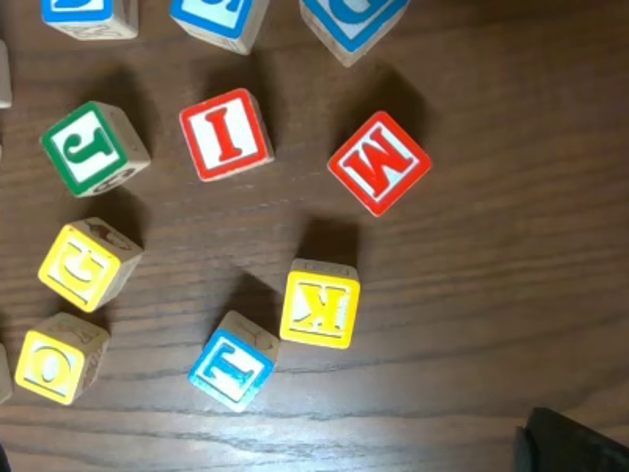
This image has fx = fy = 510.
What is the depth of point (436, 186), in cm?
22.6
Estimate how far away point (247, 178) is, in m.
0.237
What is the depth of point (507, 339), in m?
0.236
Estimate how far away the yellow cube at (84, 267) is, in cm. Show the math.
True size: about 3.8 cm
Endpoints: (64, 298), (112, 229)
Size in pixels = sqrt((112 - 64)^2 + (298 - 229)^2) = 84 px
Depth = focal length * true size / size in pixels = 510 * 3.8 / 84 = 23.1 cm
